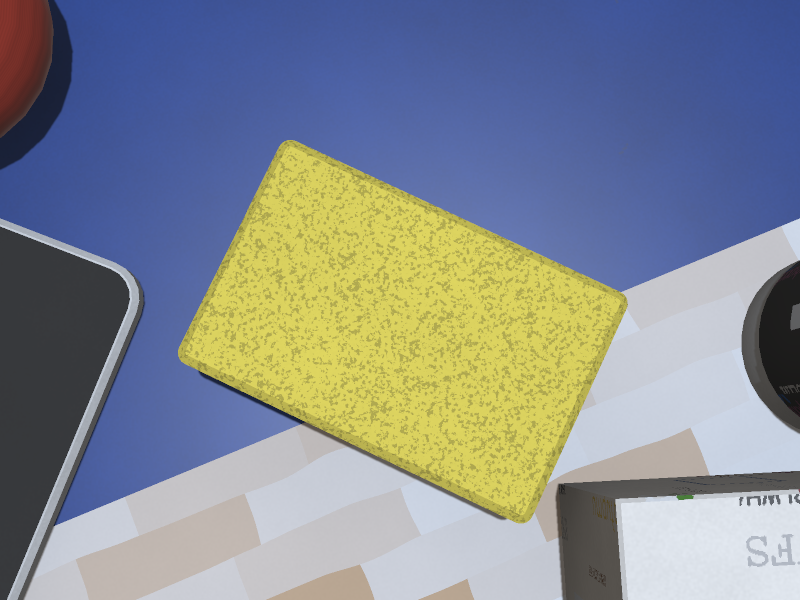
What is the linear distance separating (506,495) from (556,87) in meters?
0.114

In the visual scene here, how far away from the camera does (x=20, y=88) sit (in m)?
0.273

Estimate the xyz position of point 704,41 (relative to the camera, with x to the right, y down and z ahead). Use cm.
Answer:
(8.1, -6.9, 30.8)

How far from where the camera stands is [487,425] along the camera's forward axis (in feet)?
0.835

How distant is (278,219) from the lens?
0.853 feet

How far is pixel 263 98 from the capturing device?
1.005ft

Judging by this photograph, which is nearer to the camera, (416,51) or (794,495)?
(794,495)

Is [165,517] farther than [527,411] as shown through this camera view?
Yes

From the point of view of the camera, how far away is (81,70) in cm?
30.7

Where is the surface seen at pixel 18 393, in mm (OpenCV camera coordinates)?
(-95, 23, 288)

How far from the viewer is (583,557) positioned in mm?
257

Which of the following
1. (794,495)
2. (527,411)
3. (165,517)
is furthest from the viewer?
(165,517)

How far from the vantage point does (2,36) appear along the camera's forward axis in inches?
10.33

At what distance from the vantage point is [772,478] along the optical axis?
10.24 inches

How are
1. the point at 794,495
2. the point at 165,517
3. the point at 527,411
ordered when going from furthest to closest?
the point at 165,517 > the point at 527,411 > the point at 794,495

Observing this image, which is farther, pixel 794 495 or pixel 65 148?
pixel 65 148

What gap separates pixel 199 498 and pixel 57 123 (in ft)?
0.346

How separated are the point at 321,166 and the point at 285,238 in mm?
18

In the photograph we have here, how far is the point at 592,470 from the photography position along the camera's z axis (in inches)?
11.56

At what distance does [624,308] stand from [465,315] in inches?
1.41

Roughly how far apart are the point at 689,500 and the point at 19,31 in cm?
18.0

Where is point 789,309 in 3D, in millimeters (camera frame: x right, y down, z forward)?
(88, 2, 262)

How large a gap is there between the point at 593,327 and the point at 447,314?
3.3 centimetres
